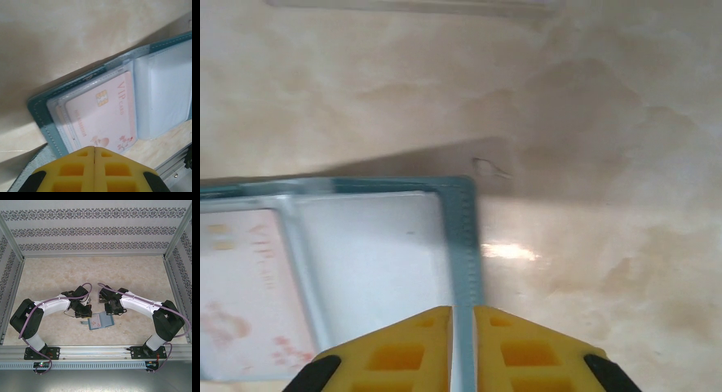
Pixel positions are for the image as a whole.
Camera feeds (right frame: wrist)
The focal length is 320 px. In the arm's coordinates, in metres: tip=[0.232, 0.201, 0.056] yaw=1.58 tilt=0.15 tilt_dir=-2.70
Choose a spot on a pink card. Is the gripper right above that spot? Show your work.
Pink card: pixel (245, 286)
Going straight down, the gripper lands at: (469, 246)
Error right in the picture: about -0.100 m
Error up in the picture: about -0.019 m
Picture right, in the arm's axes = (cos(yaw), sin(yaw)) = (cos(1.58), sin(1.58)) = (-0.009, 1.000)
Picture up, in the arm's axes = (-sin(yaw), cos(yaw)) = (-1.000, -0.009)
Move = error right * picture right + error up * picture up = -0.100 * (-0.009, 1.000) + (-0.019) * (-1.000, -0.009) = (0.020, -0.100) m
Goal = tip + move = (0.232, 0.201) + (0.020, -0.100) = (0.252, 0.101) m
Length of the move = sqrt(0.020^2 + (-0.100)^2) = 0.102 m
Lined up (within 0.02 m)? 0.102 >= 0.02, so no
